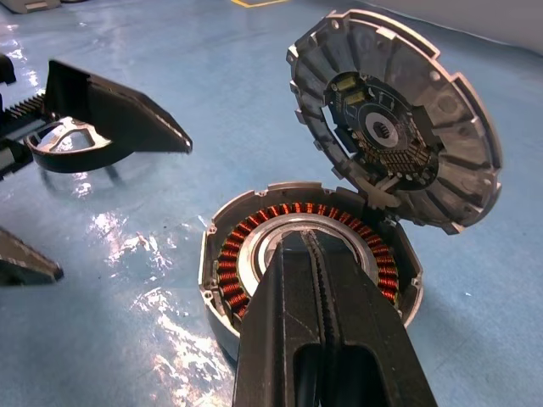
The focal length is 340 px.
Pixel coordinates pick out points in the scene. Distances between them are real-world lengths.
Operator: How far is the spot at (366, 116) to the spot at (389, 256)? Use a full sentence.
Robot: Between the spot at (366, 116) and the spot at (389, 256), the distance is 6.5 cm.
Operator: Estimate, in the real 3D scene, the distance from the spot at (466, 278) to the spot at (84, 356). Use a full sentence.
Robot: As the crow flies, the spot at (466, 278) to the spot at (84, 356) is 19.2 cm.
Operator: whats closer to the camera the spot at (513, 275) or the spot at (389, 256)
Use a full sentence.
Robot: Looking at the spot at (513, 275) and the spot at (389, 256), the camera sits closer to the spot at (389, 256).
